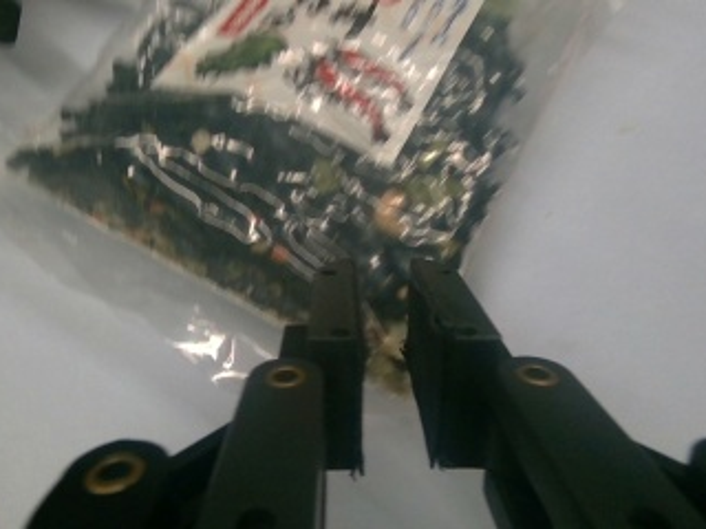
Q1. Which is the closer of the two, the spot at (248, 276) or the spot at (625, 25)?
A1. Closer: the spot at (248, 276)

Q2. Work out how far the bag @ (316, 113) is from the camera's viewpoint.
A2. About 16.6 centimetres from the camera.

Q3. depth of the spot at (173, 340)
A3. 15.1 centimetres from the camera.

Q4. Which of the spot at (360, 170) and the spot at (93, 38) is the camera farther from?
A4. Looks like the spot at (93, 38).

Q5. From this vantage point, how far off is the spot at (407, 497)?
A5. 13.1 centimetres from the camera.

